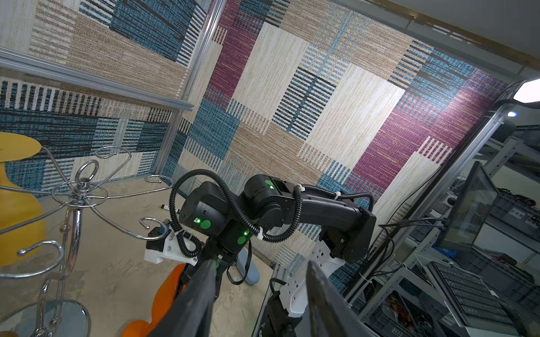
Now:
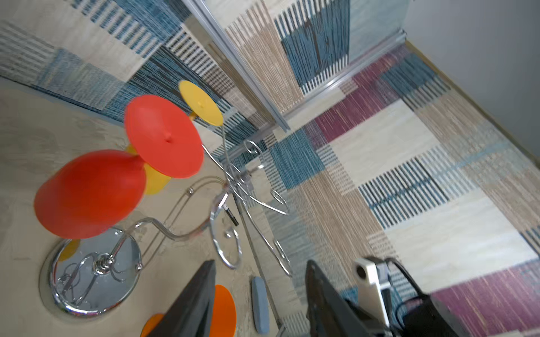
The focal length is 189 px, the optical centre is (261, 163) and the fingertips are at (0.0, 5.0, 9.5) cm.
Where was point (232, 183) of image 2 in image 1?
[76, 199]
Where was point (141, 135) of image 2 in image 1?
out of view
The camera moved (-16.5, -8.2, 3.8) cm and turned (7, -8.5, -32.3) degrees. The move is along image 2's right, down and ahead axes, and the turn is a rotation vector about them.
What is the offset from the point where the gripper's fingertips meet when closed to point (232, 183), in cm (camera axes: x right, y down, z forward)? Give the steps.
Match in image 1: (76, 199)
Lens distortion: small
Corrected for the turn = (76, 199) rotated by (-7, 8.5, 32.3) degrees = (126, 130)
Shift in x = 126 − 232 = -106 px
Pixels from centre = 126 − 261 = -135 px
Depth = (focal length × move right − pixels from centre × move ahead) ÷ shift = (189 × (-16.5) − (-135) × 3.8) ÷ (-106) = (-3118.5 − (-513)) ÷ (-106) = -2605.5 ÷ (-106) = 24.6 cm
Right of the camera = (x − centre x) × depth ÷ focal length = (232 − 261) × 24.6 ÷ 189 = -3.8 cm
Down from the camera = (y − centre y) × depth ÷ focal length = (183 − 163) × 24.6 ÷ 189 = 2.6 cm
Offset = (right, down, depth) − fingertips = (-3.8, 2.6, 24.6) − (0.0, 5.0, 9.5) = (-3.8, -2.4, 15.1) cm
Would the fingertips close on that exact spot? no
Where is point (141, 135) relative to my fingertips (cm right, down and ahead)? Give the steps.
Match in image 1: out of view, so can't triangulate
Depth ≈ 14.4 cm
Right of the camera = (x − centre x) × depth ÷ focal length = (141 − 261) × 14.4 ÷ 189 = -9.1 cm
Down from the camera = (y − centre y) × depth ÷ focal length = (135 − 163) × 14.4 ÷ 189 = -2.1 cm
Offset = (right, down, depth) − fingertips = (-9.1, -2.1, 14.4) − (0.0, 5.0, 9.5) = (-9.1, -7.1, 4.9) cm
Would the fingertips close on that exact spot? no
